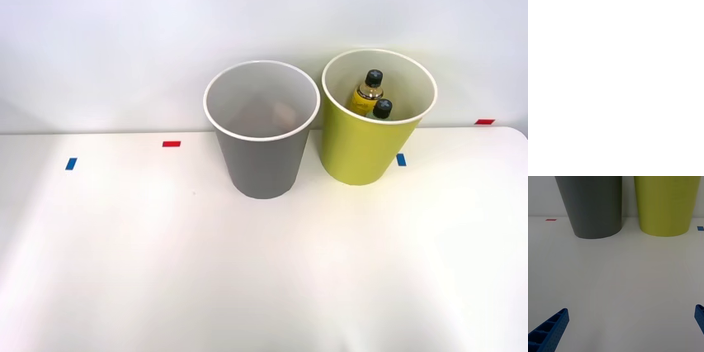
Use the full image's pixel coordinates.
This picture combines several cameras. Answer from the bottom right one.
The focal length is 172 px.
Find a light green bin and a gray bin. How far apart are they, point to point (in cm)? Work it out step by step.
Light green bin: at (667, 188), depth ≈ 42.1 cm
Gray bin: at (591, 193), depth ≈ 43.3 cm
Offset in the image plane ≈ 19.2 cm
Depth offset = 43.3 - 42.1 = 1.2 cm
Straight-line distance = sqrt(offset in the image plane^2 + depth offset^2) = sqrt(19.2^2 + 1.2^2) = 19.2 cm
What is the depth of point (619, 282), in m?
0.334
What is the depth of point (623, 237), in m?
0.513
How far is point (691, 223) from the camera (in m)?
0.576
